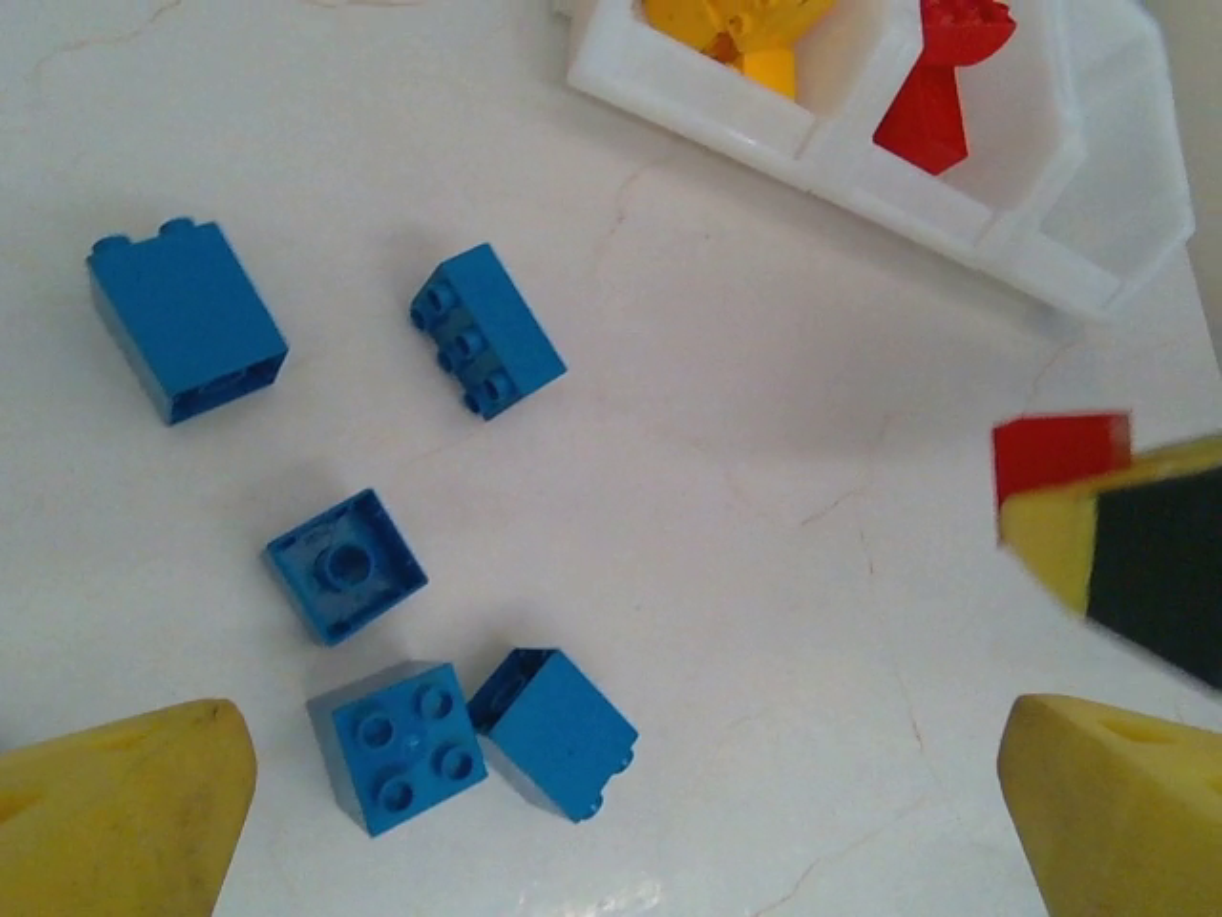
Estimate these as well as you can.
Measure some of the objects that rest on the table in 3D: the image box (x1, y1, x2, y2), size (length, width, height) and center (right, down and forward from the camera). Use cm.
- blue toy brick: [307, 663, 487, 837]; [3.4, 3.3, 4.3]; [-6.0, 7.4, 19.9] cm
- blue toy brick: [86, 218, 288, 424]; [4.2, 3.4, 3.1]; [-11.4, -3.5, 19.9] cm
- blue toy brick: [265, 489, 428, 646]; [3.2, 3.2, 2.2]; [-7.6, 3.1, 21.1] cm
- blue toy brick: [411, 243, 565, 420]; [4.6, 2.6, 3.1]; [-4.3, -3.7, 24.2] cm

